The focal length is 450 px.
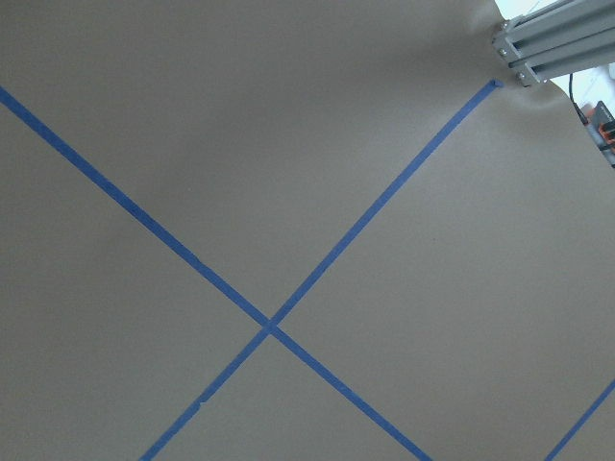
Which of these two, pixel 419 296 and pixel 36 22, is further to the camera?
pixel 419 296

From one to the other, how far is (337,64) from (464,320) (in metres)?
0.310

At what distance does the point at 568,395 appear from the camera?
0.553 m

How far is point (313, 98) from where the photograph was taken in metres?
0.437

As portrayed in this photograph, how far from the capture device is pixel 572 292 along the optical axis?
53.5 cm

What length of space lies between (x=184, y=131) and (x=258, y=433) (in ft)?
1.032

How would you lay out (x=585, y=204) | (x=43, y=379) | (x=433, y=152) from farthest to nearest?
1. (x=585, y=204)
2. (x=433, y=152)
3. (x=43, y=379)

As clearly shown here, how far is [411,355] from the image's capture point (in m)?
0.496

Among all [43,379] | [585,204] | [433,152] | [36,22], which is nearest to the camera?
[36,22]

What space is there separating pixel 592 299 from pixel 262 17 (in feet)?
1.628

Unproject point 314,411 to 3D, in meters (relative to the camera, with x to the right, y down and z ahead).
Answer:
(0.007, 0.191, 0.478)

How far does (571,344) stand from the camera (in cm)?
54.4

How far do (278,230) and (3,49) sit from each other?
0.925ft

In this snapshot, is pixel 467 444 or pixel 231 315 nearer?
pixel 231 315

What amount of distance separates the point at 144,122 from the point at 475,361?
0.436 metres

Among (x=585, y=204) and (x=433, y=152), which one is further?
(x=585, y=204)

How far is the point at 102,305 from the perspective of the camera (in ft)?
1.364

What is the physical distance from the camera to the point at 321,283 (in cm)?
46.2

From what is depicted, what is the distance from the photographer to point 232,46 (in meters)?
0.415

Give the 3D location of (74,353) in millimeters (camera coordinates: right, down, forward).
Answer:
(-217, 112, 415)

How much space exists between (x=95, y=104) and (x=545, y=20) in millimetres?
404

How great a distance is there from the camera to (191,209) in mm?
424

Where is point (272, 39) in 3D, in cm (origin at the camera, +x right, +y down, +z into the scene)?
(-3.4, -18.3, 42.2)
